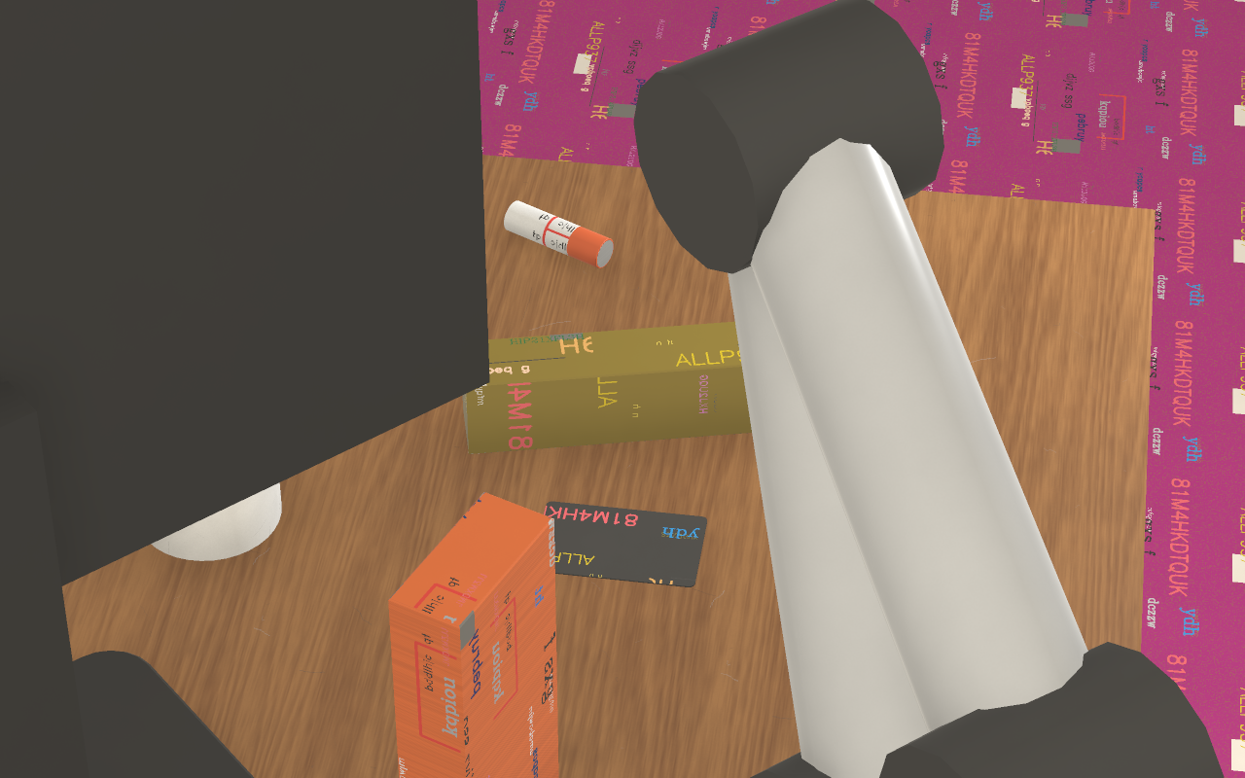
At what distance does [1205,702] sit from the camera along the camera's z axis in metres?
2.879

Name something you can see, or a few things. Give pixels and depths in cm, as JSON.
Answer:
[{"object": "battery", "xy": [558, 234], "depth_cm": 200.0}]

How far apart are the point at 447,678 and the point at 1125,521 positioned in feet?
1.480

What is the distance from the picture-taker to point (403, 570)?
5.936 feet

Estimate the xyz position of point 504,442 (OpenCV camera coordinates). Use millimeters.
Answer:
(-64, 28, 1875)

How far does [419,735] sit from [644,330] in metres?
0.367

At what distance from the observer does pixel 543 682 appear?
1.631 metres

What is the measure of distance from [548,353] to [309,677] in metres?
0.233

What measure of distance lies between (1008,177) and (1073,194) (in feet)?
0.220

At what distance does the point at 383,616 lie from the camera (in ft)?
5.851

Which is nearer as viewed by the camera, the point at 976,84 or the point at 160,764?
the point at 160,764

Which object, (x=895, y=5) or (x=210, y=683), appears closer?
(x=210, y=683)

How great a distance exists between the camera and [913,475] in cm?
125.1

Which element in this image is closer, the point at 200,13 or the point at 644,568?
the point at 200,13

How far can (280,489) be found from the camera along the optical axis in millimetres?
1857

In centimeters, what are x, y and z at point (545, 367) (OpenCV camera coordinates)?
(-4.1, -1.2, 185.8)

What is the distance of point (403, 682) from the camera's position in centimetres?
156.8

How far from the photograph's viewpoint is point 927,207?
204.5cm
